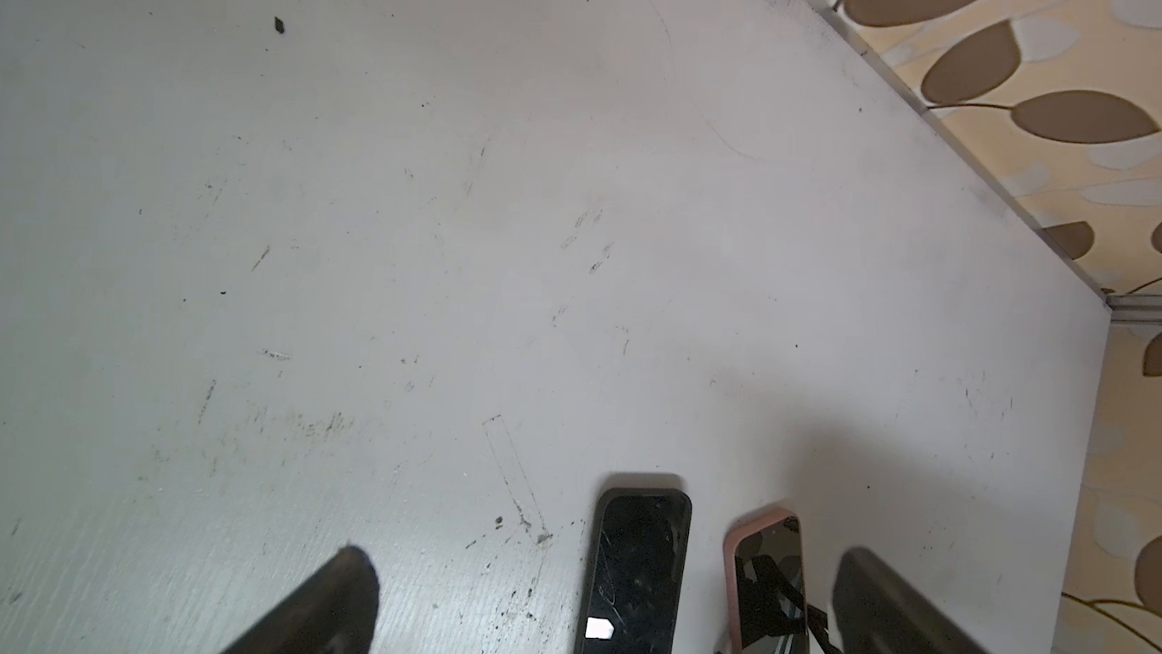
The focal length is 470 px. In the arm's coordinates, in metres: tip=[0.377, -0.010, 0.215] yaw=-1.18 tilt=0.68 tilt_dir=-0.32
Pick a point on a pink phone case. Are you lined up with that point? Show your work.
Pink phone case: pixel (774, 516)
Where the gripper would land if lowered straight down: (438, 412)
Gap right in the image ≈ 0.267 m
Gap up in the image ≈ -0.102 m
Image right, in the arm's axes = (cos(yaw), sin(yaw)) = (cos(-1.18), sin(-1.18)) = (0.381, -0.925)
Image up, in the arm's axes = (-sin(yaw), cos(yaw)) = (0.925, 0.381)
Move = gap right * image right + gap up * image up = 0.267 * (0.381, -0.925) + (-0.102) * (0.925, 0.381) = (0.007, -0.286) m
New position = tip + move = (0.377, -0.010) + (0.007, -0.286) = (0.384, -0.296) m
Length of the move = sqrt(0.007^2 + (-0.286)^2) = 0.286 m
Lined up (within 0.02 m)? 0.286 >= 0.02, so no
